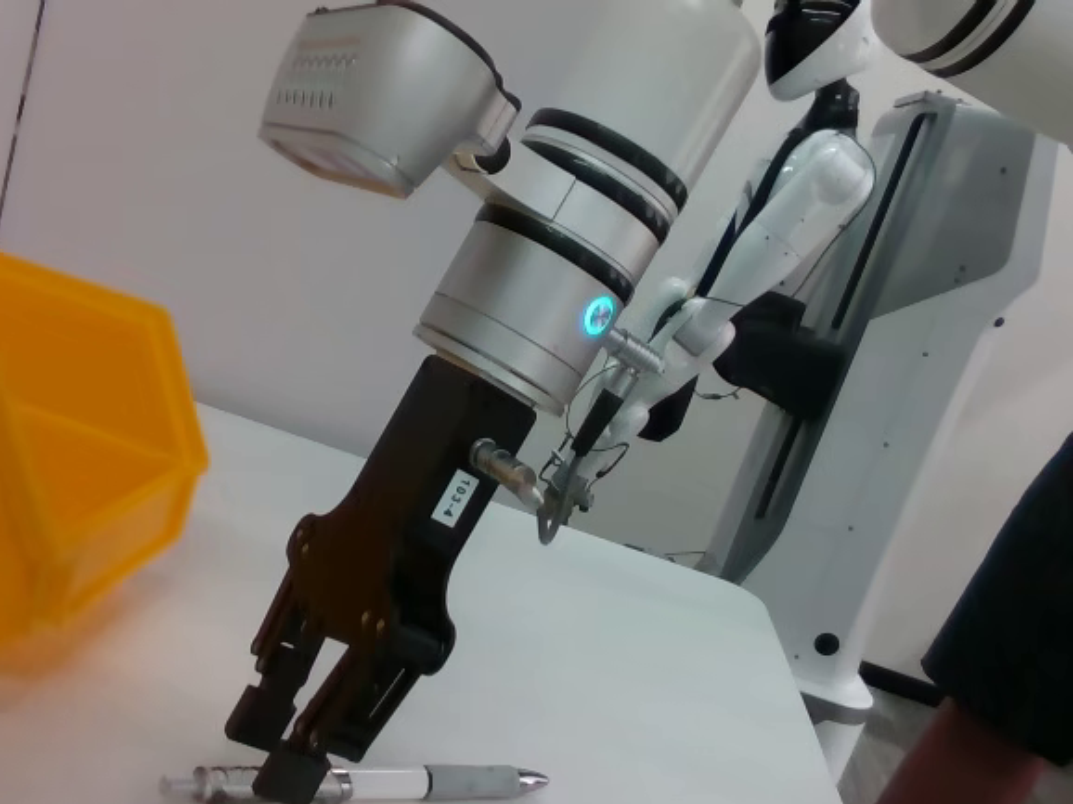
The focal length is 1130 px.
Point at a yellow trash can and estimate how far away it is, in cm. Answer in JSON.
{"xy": [36, 483], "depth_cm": 36.6}
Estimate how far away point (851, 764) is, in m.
2.451
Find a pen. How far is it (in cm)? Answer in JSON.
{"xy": [370, 786], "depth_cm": 40.4}
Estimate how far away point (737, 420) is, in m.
2.483
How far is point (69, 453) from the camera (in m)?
0.488
